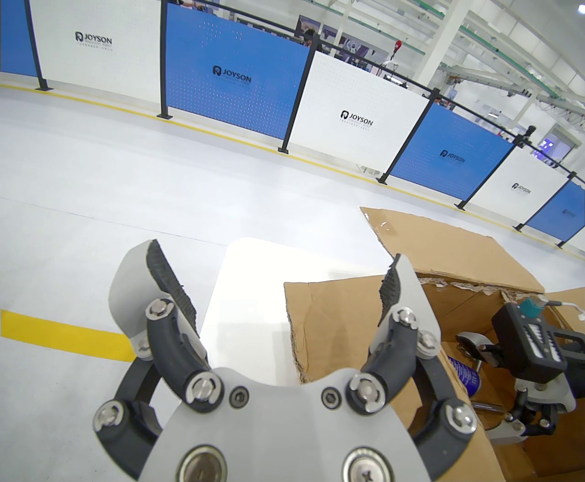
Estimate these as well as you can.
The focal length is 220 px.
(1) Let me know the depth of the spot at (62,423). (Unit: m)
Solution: 0.58 metres.
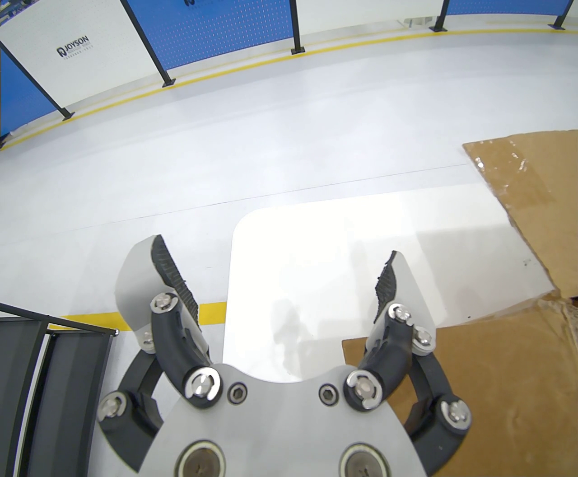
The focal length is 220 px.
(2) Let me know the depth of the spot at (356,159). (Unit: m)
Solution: 1.31 metres.
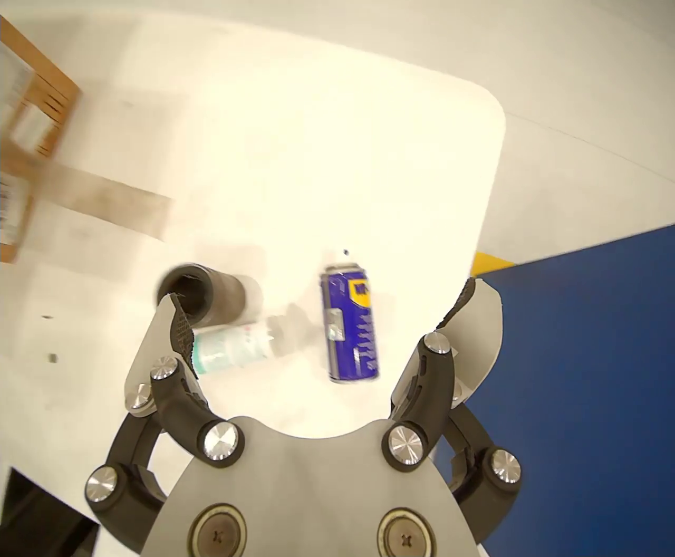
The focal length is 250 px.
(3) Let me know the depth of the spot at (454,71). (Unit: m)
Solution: 1.06 metres.
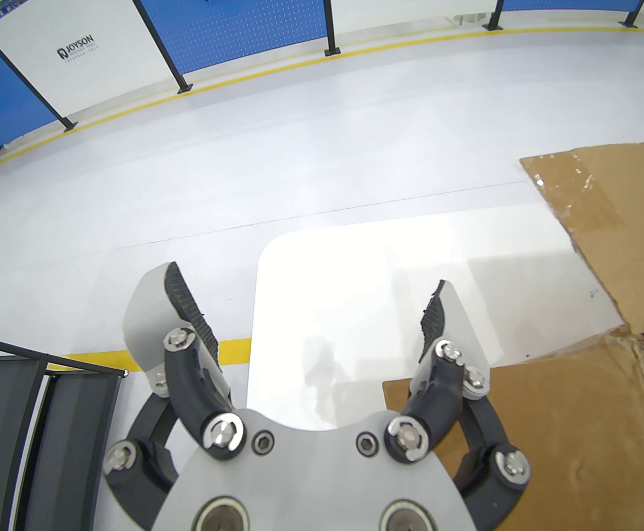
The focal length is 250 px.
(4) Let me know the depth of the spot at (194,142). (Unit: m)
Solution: 1.79 metres.
